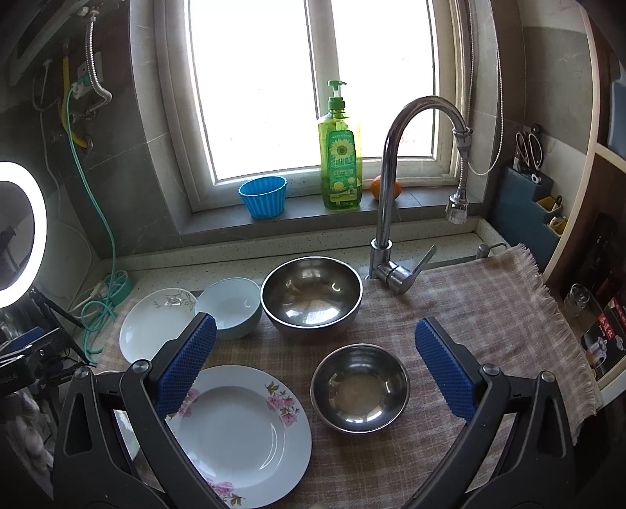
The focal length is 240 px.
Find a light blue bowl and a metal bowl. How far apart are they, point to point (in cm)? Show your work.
Light blue bowl: pixel (266, 195), depth ≈ 49.1 cm
Metal bowl: pixel (312, 297), depth ≈ 36.9 cm
Difference in the image plane ≈ 21.1 cm
Depth difference = 49.1 - 36.9 = 12.2 cm
Straight-line distance = √(difference in the image plane² + depth difference²) = √(21.1² + 12.2²) = 24.4 cm
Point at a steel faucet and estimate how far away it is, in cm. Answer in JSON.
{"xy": [398, 278], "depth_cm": 37.5}
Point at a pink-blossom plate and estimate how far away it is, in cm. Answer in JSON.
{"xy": [242, 428], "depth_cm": 21.2}
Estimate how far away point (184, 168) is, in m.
0.538
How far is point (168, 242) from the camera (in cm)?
53.5
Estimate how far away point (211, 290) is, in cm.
36.8
